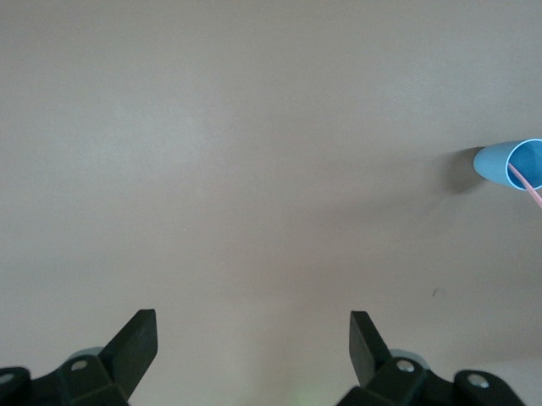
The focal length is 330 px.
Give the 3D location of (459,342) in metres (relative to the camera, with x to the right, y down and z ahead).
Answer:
(0.375, 0.275, 0.656)

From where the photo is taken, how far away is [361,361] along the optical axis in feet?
0.428

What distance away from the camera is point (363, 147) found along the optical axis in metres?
0.587

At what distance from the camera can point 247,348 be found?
2.169 ft

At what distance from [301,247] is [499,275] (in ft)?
1.271

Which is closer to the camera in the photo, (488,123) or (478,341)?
(488,123)

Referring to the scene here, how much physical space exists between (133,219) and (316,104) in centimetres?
39.7

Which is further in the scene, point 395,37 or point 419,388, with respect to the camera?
point 395,37

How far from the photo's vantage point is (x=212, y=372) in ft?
2.203

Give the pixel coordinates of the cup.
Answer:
(513, 161)

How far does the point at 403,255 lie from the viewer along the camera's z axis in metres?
0.624

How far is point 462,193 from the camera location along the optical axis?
1.972 feet

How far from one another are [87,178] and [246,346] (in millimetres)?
445

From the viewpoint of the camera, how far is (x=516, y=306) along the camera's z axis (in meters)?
0.641

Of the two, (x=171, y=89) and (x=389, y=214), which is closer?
(x=171, y=89)

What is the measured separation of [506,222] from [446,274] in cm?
14.5

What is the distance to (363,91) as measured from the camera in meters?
0.570

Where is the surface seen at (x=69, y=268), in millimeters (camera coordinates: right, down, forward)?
(-396, 120, 633)
